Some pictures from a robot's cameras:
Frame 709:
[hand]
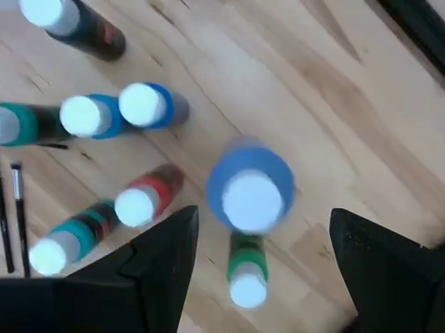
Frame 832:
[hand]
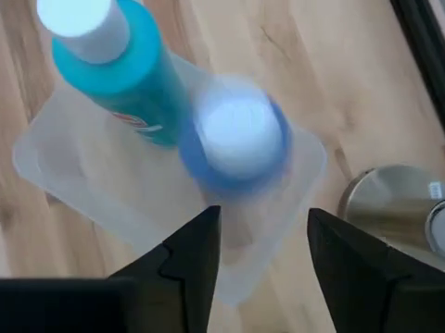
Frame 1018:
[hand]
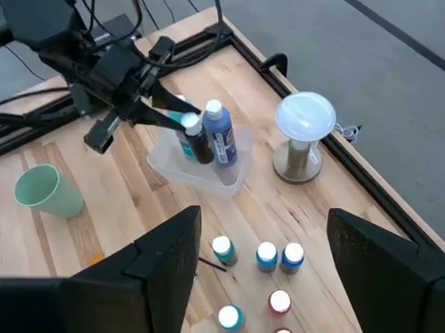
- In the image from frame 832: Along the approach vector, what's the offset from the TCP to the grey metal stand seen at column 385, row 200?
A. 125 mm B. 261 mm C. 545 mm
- A. 125 mm
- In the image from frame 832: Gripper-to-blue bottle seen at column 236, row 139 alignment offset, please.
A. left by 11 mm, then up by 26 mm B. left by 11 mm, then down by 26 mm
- A. left by 11 mm, then up by 26 mm
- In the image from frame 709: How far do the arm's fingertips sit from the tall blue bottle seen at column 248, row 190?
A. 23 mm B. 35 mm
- B. 35 mm
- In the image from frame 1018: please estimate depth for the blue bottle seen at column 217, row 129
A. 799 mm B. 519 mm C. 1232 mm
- B. 519 mm
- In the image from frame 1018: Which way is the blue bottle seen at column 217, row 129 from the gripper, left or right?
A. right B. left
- B. left
